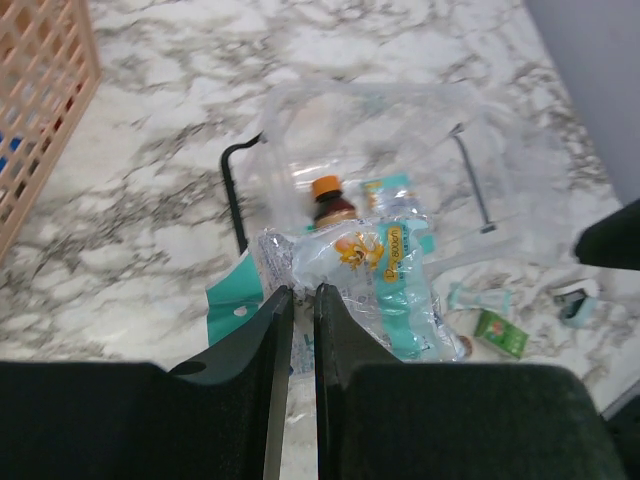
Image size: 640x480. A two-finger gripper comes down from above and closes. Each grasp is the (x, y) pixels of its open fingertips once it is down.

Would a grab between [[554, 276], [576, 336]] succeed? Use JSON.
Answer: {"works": true}

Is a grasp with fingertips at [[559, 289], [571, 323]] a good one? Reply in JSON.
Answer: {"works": false, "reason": "too_narrow"}

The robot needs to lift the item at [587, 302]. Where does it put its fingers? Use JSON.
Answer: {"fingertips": [[565, 273], [580, 331]]}

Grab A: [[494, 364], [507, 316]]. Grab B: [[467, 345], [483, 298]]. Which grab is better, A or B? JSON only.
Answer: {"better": "A", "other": "slips"}

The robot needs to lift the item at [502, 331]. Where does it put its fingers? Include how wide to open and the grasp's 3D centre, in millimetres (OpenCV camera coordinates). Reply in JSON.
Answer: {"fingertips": [[487, 360], [502, 313]], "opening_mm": 62, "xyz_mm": [200, 106, 455]}

